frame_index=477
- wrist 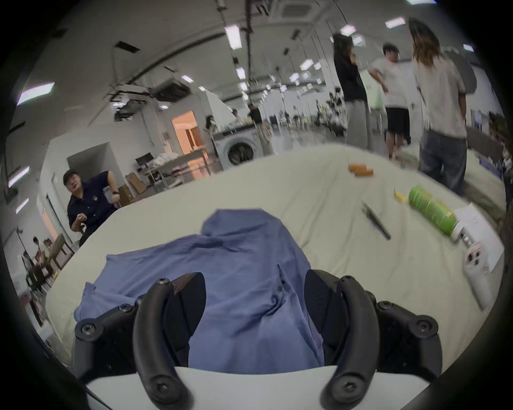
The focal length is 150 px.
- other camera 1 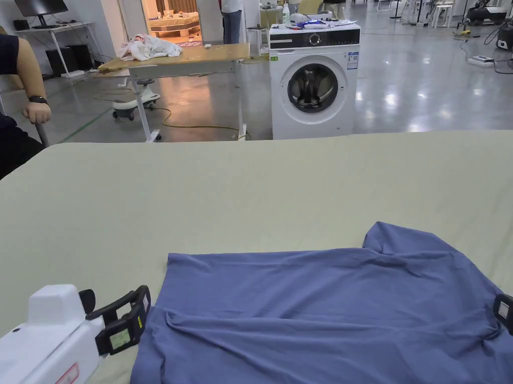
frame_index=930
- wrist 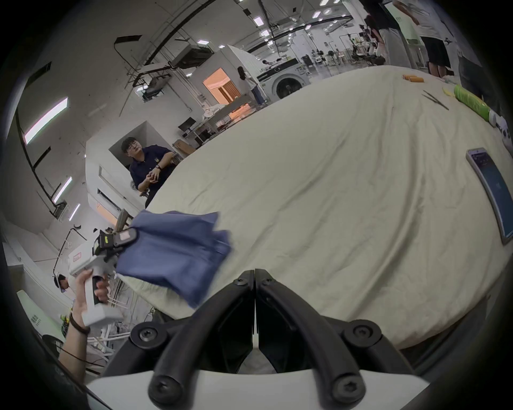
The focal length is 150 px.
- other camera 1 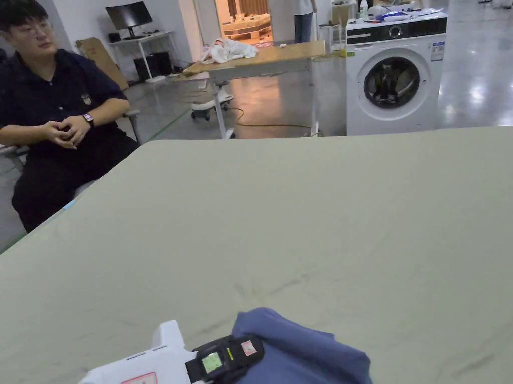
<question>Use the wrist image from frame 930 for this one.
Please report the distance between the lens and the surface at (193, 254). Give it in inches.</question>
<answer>9.3 in.</answer>
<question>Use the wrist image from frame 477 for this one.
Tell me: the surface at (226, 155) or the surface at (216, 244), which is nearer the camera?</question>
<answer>The surface at (216, 244).</answer>
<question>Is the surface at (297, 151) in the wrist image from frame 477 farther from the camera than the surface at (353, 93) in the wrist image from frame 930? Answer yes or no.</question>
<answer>Yes.</answer>
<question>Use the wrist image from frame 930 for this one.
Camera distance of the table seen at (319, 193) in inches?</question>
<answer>8.3 in.</answer>
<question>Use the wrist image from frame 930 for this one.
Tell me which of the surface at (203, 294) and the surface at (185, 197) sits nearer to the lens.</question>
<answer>The surface at (203, 294).</answer>
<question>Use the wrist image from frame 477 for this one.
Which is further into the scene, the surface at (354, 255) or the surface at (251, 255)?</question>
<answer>The surface at (251, 255).</answer>
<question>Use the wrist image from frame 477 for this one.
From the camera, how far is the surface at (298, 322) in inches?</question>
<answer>5.9 in.</answer>
